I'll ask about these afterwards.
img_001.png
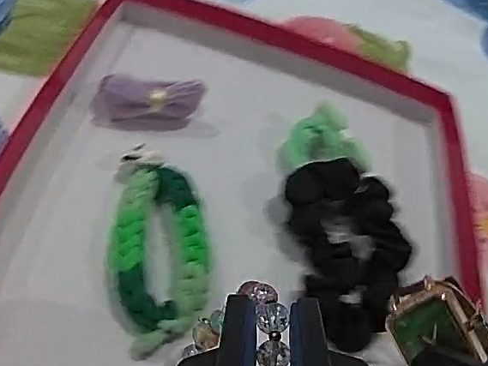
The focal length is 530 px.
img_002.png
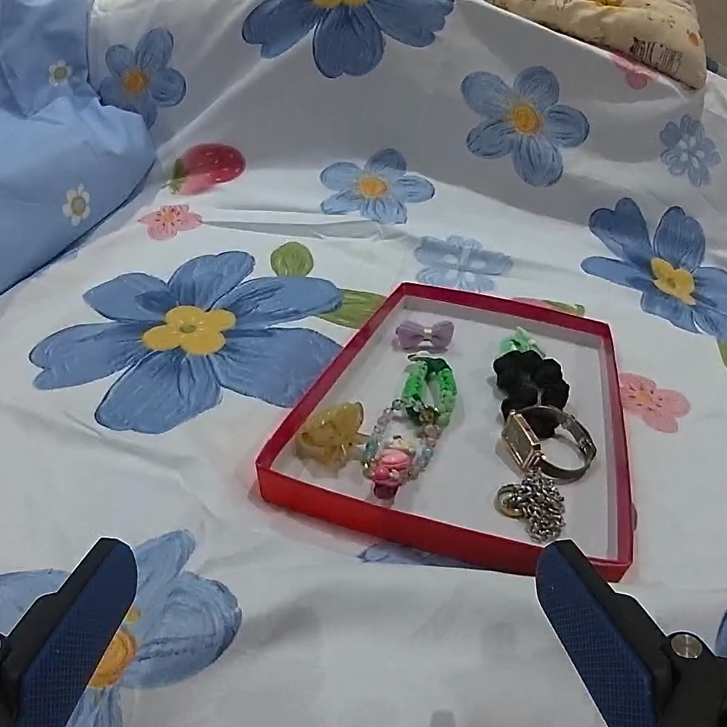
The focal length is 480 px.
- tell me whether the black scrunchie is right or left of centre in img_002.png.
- right
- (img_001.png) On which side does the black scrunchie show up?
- right
